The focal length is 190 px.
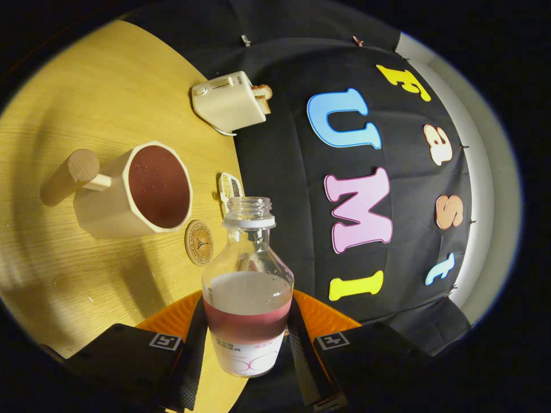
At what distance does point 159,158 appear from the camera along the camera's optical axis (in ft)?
0.392

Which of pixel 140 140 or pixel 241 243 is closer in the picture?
pixel 241 243

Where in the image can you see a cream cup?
(137, 193)

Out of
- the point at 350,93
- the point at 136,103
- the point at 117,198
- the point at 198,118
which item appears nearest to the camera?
the point at 117,198

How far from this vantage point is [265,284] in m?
0.096

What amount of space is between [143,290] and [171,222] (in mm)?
122

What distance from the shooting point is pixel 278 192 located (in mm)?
721

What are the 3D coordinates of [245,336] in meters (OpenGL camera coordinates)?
(-0.016, -0.093, -0.089)

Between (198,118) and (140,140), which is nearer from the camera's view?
(140,140)

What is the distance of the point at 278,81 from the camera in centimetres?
66.6

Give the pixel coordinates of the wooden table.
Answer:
(68,287)

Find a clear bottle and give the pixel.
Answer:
(247,292)

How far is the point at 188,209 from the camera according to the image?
5.11 inches

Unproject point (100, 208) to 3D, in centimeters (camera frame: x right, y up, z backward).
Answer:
(-10.8, 0.0, -7.9)

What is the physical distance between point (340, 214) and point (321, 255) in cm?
20.8

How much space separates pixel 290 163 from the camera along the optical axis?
2.314 feet

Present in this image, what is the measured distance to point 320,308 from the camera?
10.3 centimetres

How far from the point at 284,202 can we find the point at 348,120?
0.485 meters

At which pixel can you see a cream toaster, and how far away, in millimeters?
(230, 103), 381 millimeters

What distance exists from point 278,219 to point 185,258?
1.671 feet

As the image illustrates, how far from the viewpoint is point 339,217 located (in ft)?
2.368

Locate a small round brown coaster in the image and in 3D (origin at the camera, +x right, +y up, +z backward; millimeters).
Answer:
[200,243], at (-128, -72, -297)
